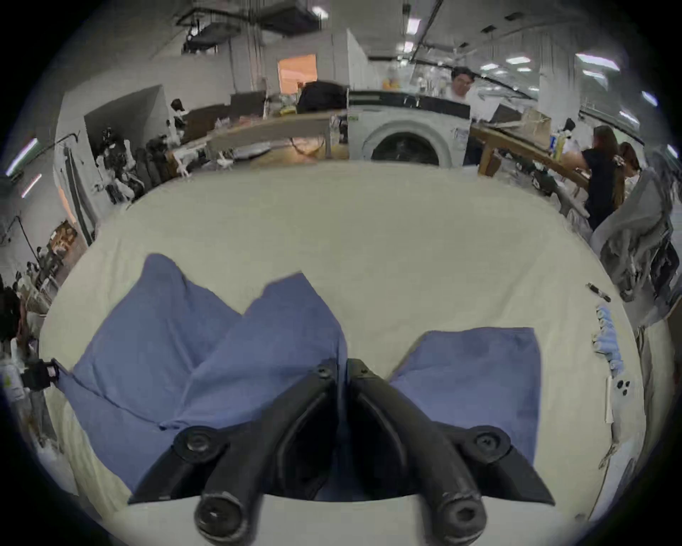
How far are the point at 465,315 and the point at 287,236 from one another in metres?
0.279

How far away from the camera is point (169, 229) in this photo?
37.8cm

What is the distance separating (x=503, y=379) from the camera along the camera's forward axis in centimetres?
12.9

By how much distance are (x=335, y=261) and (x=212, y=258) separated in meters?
0.205

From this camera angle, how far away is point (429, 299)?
220 mm

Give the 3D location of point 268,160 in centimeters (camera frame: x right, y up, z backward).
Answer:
(-52.2, 81.1, -124.3)

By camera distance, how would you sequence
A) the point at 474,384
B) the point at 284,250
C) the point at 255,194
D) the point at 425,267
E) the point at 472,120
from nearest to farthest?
the point at 474,384 < the point at 425,267 < the point at 284,250 < the point at 255,194 < the point at 472,120

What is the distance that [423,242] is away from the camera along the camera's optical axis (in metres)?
0.296

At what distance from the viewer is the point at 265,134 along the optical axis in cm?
79.6

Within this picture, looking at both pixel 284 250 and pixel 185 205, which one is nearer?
pixel 284 250

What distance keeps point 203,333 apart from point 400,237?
30.0 cm

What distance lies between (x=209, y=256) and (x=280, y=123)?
2.368 feet

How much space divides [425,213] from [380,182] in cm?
17.4

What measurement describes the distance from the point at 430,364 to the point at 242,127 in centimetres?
98.5

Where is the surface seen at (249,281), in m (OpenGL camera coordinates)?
(-0.122, -0.011, -0.253)

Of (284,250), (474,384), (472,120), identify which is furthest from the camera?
(472,120)

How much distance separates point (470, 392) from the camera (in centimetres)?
12.8

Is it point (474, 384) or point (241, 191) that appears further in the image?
point (241, 191)

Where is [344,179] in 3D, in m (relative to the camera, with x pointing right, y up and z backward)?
(0.009, 0.247, -0.496)

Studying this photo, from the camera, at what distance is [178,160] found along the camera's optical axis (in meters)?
1.227

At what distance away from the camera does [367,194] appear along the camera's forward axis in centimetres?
42.5

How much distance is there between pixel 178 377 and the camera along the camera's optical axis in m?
0.142

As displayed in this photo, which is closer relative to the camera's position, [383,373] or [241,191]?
[383,373]
